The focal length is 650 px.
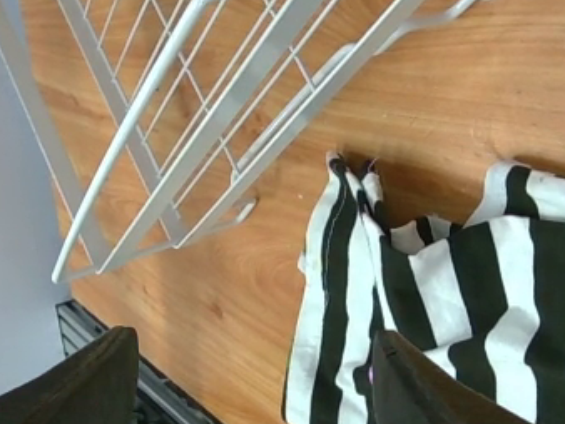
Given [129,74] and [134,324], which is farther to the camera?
[134,324]

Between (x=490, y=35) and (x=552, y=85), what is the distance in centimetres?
3.5

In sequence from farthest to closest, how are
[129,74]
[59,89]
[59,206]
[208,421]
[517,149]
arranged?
[59,206]
[59,89]
[208,421]
[129,74]
[517,149]

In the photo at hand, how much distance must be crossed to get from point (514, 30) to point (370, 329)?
176 millimetres

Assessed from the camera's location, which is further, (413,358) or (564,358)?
(564,358)

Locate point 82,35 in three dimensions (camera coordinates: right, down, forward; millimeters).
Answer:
(-143, -125, 473)

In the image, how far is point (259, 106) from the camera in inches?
16.30

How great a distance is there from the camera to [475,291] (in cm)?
29.4

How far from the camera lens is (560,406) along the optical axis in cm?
27.8

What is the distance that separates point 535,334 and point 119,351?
20.1 centimetres

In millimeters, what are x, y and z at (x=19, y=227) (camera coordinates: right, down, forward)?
(-330, 20, 813)

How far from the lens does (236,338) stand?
50.8 centimetres

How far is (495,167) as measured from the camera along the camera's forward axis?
27.9cm

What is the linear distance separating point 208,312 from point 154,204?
232 millimetres

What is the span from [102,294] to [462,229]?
534 mm

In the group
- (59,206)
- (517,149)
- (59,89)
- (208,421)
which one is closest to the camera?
(517,149)

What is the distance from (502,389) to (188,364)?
1.167 feet

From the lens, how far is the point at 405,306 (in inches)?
12.15

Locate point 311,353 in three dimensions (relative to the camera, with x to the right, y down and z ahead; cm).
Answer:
(1.8, 9.0, 40.8)

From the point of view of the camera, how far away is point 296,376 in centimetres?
41.1

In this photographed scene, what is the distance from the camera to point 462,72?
292mm

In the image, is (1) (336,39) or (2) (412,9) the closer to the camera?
(2) (412,9)

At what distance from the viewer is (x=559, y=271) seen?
262mm
